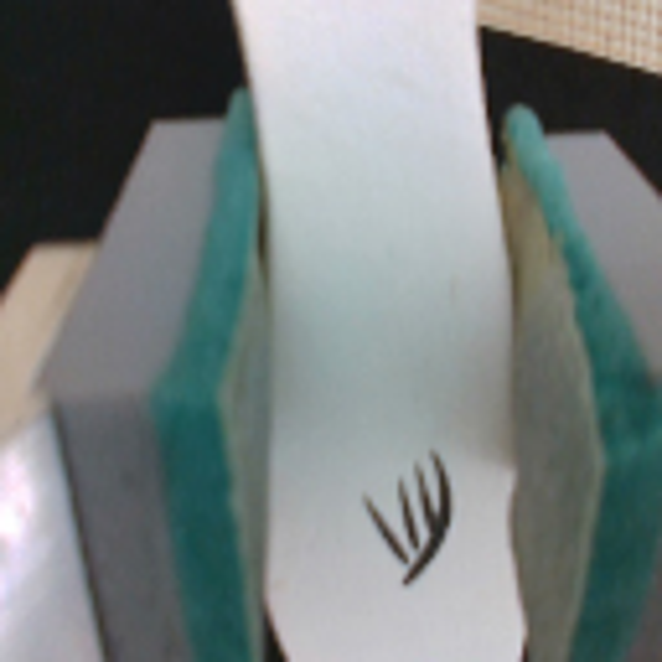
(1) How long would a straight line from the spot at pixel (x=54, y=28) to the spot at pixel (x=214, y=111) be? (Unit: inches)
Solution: 1.2in.
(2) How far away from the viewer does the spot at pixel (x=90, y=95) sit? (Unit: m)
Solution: 0.121m.
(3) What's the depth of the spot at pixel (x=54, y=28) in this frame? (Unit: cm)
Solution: 11.7cm.
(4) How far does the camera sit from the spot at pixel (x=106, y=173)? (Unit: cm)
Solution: 12.6cm.
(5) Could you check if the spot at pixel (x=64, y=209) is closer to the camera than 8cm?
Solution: No.
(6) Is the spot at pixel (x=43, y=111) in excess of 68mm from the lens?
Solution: Yes.
